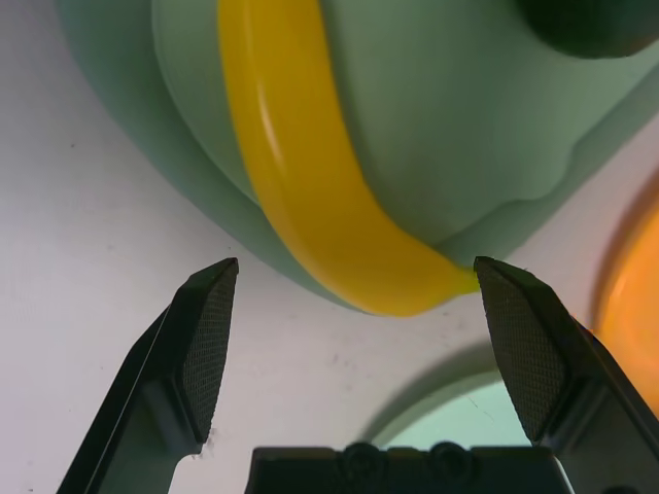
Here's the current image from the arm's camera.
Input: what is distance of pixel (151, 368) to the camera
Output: approximately 7.9cm
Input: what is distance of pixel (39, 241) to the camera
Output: approximately 15.8cm
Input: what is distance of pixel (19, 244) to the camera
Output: approximately 15.7cm
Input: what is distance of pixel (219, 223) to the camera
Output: approximately 17.0cm
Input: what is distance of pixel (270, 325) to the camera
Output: approximately 18.9cm
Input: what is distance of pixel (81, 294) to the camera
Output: approximately 16.8cm
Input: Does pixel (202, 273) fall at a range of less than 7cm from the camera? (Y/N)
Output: N
